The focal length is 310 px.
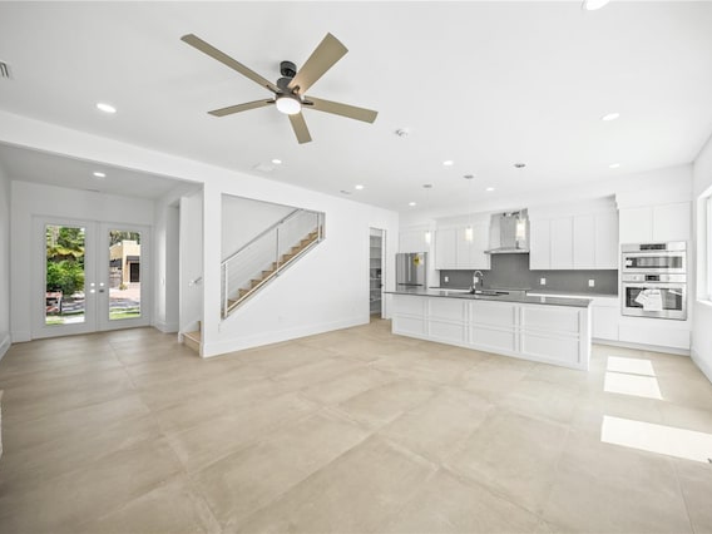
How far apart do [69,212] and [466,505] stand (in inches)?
341

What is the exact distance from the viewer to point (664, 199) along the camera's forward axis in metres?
4.82

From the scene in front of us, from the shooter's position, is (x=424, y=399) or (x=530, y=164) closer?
(x=424, y=399)

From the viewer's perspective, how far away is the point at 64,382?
3.89 meters

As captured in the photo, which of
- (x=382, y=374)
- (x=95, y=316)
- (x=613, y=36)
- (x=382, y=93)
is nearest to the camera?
(x=613, y=36)

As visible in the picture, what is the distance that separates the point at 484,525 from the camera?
5.32 feet

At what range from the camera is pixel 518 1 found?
1.82 metres

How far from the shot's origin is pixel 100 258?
23.4 ft

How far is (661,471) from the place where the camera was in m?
2.01

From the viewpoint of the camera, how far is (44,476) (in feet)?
7.02

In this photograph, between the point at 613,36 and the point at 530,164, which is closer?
the point at 613,36

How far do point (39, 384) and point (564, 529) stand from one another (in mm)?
5389

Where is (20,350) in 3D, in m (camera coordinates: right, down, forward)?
(-5.67, 1.42, 5.46)

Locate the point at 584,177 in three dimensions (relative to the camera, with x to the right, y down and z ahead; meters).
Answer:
(4.05, -1.58, 5.26)

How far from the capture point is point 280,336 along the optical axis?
5.95 metres

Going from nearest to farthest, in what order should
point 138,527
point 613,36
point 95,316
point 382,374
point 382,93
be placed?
point 138,527, point 613,36, point 382,93, point 382,374, point 95,316

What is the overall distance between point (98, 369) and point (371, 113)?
4956 millimetres

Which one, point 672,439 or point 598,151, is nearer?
point 672,439

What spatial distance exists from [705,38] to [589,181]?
154 inches

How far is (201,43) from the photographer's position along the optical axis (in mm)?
1779

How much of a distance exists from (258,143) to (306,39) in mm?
2136

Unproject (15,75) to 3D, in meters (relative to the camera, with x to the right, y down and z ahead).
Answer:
(-2.89, -1.63, 2.74)

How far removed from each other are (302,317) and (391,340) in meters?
1.89
